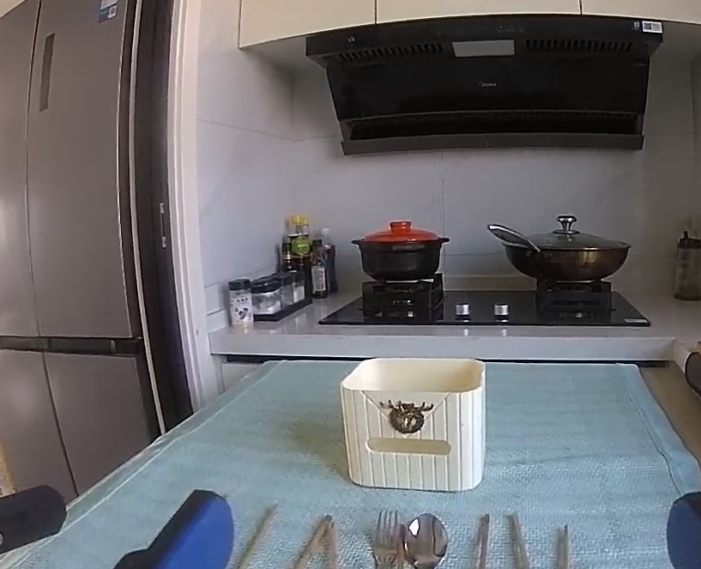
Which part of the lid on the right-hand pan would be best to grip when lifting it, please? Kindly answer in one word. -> Knob
So how far away from us is the surface at 599,396 in this picture? -> The distance from the camera to the surface at 599,396 comes out to 31.5 in.
What is the distance between the camera and the surface at 416,112? -> The scene depth at the surface at 416,112 is 56.7 in.
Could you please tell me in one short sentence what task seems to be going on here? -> It looks like the cutlery is about to be put into the cream-colored holder.
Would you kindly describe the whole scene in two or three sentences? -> This is a kitchen with a table covered by a light blue-green woven cloth, on which a cream-colored holder stands behind a row of utensils including a fork and a spoon. Behind the table, a black pot with an orange-red lid and a wok with a glass lid sit on a stove under a black range hood. A large gray refrigerator is on the left, and bottles and seasoning jars stand on the counter.
Determine the distance from the empty holder at 414,424 to the surface at 8,229. -> From the empty holder at 414,424 to the surface at 8,229 it is 56.6 in.
Could you estimate how far the empty holder at 414,424 is from the camera? -> The distance between the lens and the empty holder at 414,424 is 22.3 in.
